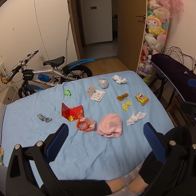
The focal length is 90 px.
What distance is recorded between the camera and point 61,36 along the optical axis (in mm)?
891

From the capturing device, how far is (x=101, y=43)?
8.674 feet

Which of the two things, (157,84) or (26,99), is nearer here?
(26,99)

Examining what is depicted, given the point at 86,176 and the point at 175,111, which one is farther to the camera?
the point at 175,111

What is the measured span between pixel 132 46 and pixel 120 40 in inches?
18.75

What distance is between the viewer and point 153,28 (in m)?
0.554

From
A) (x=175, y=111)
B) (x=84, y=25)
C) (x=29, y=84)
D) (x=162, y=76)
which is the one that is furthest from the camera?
(x=84, y=25)

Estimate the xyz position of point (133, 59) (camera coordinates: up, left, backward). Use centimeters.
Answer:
(63.4, -55.8, -132.6)

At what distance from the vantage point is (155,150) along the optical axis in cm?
7.2

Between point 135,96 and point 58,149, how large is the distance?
56.6 cm

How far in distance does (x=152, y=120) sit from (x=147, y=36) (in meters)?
0.801

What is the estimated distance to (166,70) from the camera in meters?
0.582

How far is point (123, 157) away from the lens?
358mm

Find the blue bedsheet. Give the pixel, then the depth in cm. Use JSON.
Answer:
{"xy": [90, 151], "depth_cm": 39.3}

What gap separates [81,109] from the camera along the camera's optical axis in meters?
0.531

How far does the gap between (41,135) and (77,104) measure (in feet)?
1.030

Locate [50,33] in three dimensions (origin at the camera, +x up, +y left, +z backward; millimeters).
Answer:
(772, 595, -816)

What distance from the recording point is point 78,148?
0.403 metres

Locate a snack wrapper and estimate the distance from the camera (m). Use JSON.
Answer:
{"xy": [141, 98], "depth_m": 0.520}
